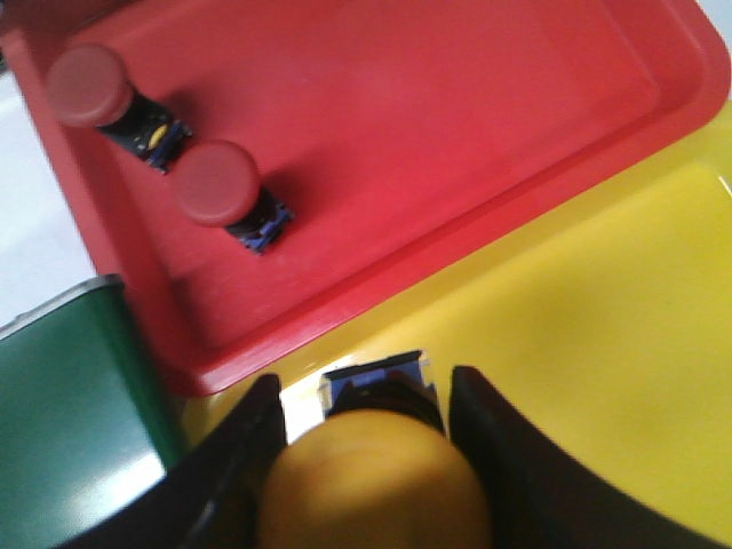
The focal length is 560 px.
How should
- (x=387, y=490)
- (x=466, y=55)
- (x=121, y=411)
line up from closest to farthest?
(x=387, y=490), (x=121, y=411), (x=466, y=55)

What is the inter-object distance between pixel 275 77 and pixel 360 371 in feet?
0.828

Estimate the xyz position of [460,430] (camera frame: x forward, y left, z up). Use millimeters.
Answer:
(103, -18, -31)

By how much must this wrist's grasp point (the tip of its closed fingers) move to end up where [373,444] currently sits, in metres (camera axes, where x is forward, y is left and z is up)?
(-0.024, 0.001, 0.002)

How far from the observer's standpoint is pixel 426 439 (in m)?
0.093

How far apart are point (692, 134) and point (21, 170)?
0.378 metres

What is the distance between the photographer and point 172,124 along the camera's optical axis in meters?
0.300

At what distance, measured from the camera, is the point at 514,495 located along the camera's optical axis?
0.074 m

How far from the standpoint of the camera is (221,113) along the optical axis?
1.095 feet

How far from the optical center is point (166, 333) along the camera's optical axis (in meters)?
0.287

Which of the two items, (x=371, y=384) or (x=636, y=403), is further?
(x=636, y=403)

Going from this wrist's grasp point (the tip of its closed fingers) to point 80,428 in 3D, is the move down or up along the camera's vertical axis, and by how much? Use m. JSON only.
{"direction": "down", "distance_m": 0.038}

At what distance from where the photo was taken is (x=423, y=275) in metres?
0.276

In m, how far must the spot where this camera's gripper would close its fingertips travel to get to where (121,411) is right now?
0.163

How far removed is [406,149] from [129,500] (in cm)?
21.9

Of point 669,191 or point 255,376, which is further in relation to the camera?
point 669,191

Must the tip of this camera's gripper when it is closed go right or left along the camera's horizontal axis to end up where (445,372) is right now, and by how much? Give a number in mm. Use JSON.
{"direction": "right", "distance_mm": 41}

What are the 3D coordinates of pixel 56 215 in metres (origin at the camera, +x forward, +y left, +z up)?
(0.331, 0.178, 0.027)

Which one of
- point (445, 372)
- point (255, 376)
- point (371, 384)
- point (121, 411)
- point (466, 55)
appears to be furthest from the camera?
point (466, 55)

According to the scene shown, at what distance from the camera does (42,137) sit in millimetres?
306

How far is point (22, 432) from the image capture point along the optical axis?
0.240 meters

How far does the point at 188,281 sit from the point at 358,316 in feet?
0.341

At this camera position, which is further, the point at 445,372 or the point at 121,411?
the point at 445,372

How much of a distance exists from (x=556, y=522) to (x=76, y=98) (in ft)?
0.877

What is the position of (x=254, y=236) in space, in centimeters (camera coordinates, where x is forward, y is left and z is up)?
(28.6, 5.5, 1.3)

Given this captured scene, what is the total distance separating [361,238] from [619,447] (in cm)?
16.8

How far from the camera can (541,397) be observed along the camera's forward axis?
289mm
